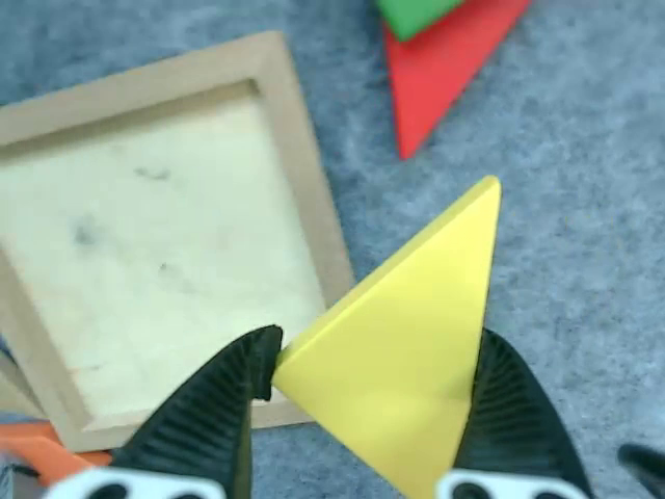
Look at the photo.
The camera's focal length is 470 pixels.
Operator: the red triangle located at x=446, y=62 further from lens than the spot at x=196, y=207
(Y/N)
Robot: N.
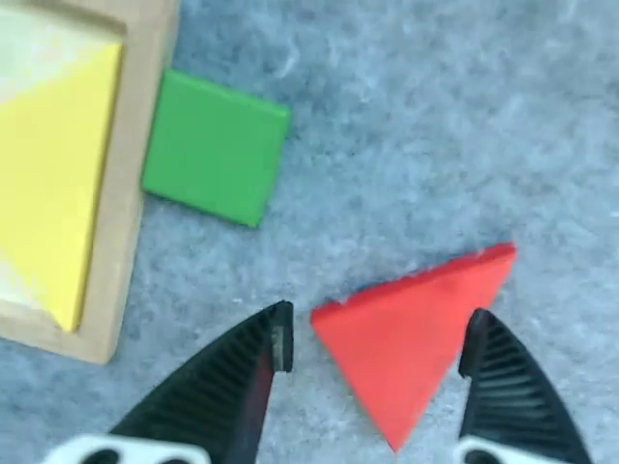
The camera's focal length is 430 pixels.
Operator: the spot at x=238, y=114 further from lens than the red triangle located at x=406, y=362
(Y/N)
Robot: N.
